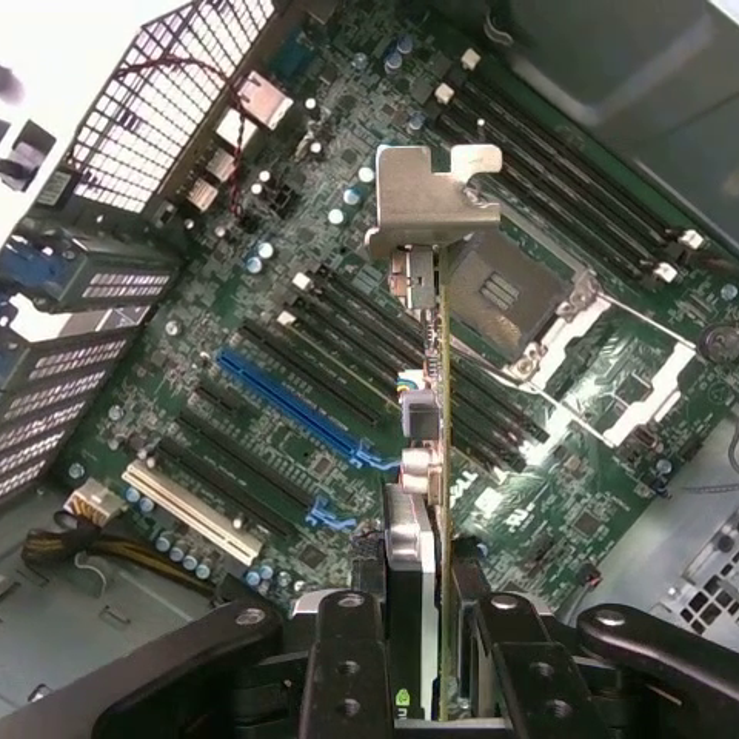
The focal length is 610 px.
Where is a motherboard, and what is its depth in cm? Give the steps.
Position in the image: (253, 396)
Edges: (238, 576), (579, 131)
Size in the image = sqrt((579 - 238)^2 + (576 - 131)^2) = 561 px
Actual size ≈ 30.5 cm
Depth = focal length * actual size / size in the image = 610 * 30.5 / 561 = 33.2 cm
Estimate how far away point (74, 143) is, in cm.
18.8
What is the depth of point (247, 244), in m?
0.321
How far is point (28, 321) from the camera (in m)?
0.222
